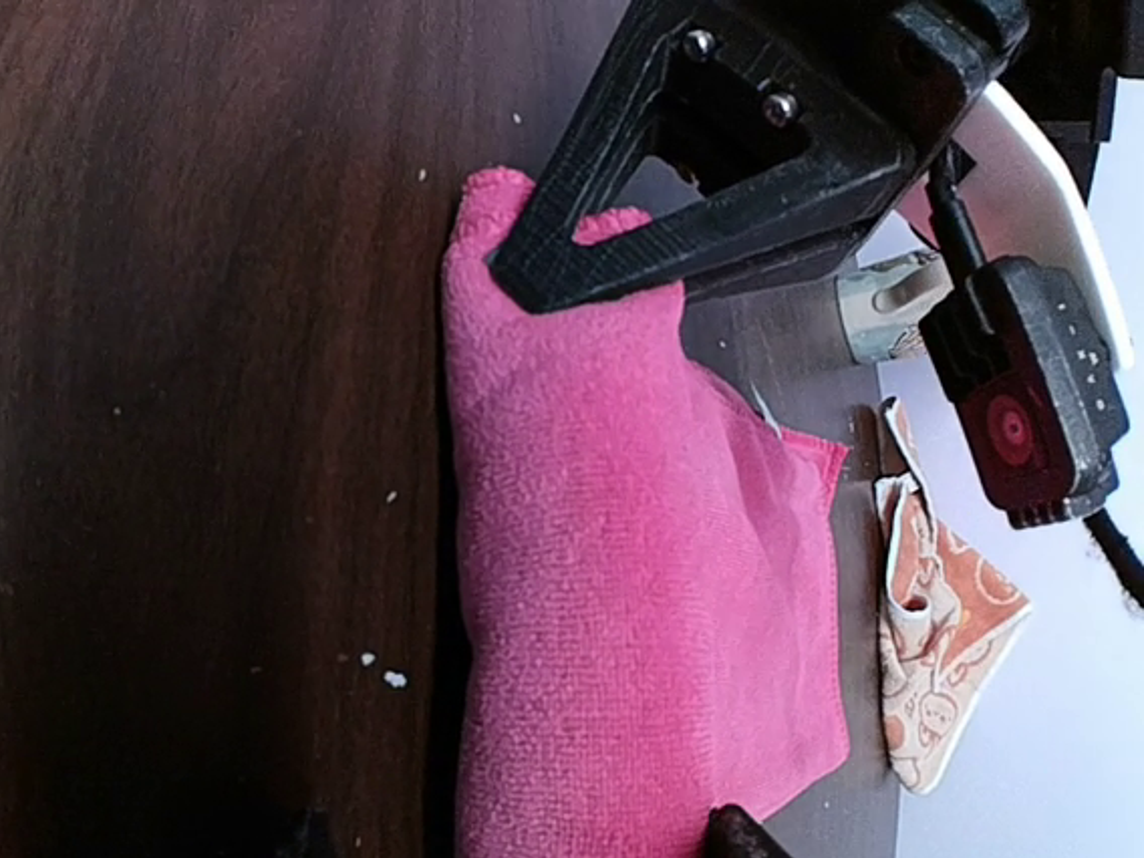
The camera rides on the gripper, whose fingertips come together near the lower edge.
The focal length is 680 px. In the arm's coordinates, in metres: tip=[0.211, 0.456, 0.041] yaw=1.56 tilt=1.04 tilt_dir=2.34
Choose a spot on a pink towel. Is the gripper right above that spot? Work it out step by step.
Pink towel: at (649, 554)
Where the gripper would land: (520, 844)
Gap right in the picture ≈ 0.015 m
Gap up in the picture ≈ 0.044 m
Picture right, in the arm's axes = (cos(yaw), sin(yaw)) = (cos(1.56), sin(1.56)) = (0.011, 1.000)
Picture up, in the arm's axes = (-sin(yaw), cos(yaw)) = (-1.000, 0.011)
Move = gap right · picture right + gap up · picture up = 0.015 · (0.011, 1.000) + 0.044 · (-1.000, 0.011) = (-0.044, 0.015) m
New position = tip + move = (0.211, 0.456) + (-0.044, 0.015) = (0.167, 0.471) m
Distance to move = √((-0.044)² + 0.015²) = 0.046 m
Lined up (within 0.02 m)? 0.046 ≥ 0.02, so no
